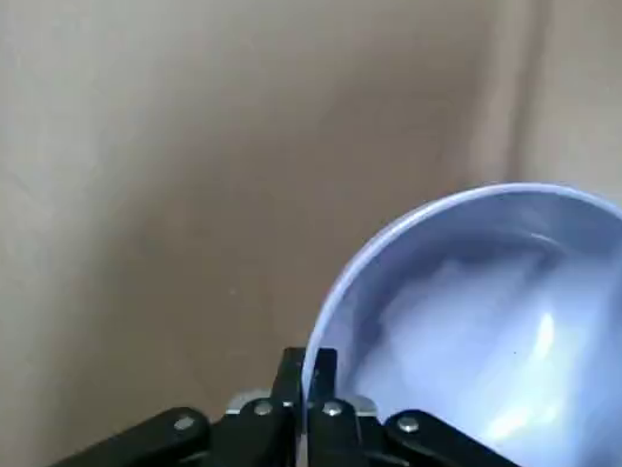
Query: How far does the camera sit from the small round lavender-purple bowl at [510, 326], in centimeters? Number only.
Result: 17
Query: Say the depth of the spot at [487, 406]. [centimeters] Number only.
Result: 18
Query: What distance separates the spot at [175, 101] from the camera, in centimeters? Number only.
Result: 17
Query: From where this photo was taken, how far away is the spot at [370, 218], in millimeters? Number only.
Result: 186
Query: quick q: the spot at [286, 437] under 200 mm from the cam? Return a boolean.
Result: True
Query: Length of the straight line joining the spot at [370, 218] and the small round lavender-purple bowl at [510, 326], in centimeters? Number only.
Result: 7
